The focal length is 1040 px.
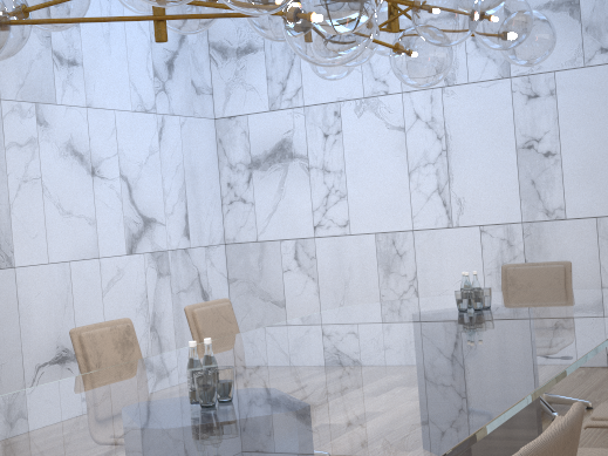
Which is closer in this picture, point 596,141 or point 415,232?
point 596,141

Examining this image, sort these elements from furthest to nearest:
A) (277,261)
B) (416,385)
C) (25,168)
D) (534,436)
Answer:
(277,261)
(25,168)
(534,436)
(416,385)

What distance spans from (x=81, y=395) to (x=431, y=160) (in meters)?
5.90

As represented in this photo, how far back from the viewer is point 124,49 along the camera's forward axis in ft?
29.8

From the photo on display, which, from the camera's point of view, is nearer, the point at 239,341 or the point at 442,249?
the point at 239,341

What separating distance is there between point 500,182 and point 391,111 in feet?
3.94

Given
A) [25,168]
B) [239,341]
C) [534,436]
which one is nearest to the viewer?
[239,341]

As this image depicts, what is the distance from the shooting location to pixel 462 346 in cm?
444

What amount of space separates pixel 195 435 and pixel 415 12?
218 centimetres

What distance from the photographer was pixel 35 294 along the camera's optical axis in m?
7.85

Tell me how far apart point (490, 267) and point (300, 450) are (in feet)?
21.8

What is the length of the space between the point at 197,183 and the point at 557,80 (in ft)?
11.4

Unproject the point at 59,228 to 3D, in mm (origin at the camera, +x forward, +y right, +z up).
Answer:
(8142, -1928, 0)

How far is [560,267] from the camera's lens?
7245 millimetres

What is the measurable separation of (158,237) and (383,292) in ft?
6.96

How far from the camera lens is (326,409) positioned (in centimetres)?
322

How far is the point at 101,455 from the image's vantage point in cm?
281

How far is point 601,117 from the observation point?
28.4 ft

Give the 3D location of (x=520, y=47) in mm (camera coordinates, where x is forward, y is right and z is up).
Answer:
(5053, 1047, 872)

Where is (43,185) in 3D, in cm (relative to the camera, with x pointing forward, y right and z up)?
(802, -202, 33)

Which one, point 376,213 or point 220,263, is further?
point 220,263

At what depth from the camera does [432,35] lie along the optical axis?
14.2 feet

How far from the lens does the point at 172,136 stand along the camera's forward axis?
31.7 ft
